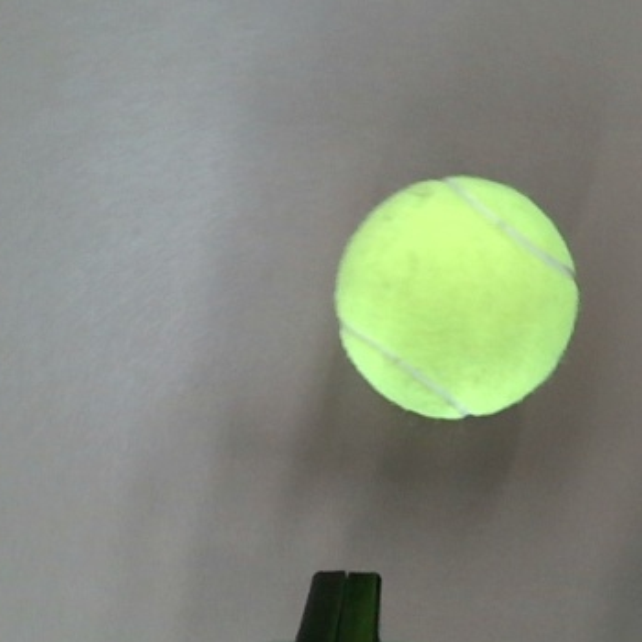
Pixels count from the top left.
**Question:** will need to grip the tennis ball, how wide is it
(in mm) Tell me briefly.
**Answer:** About 62 mm across.

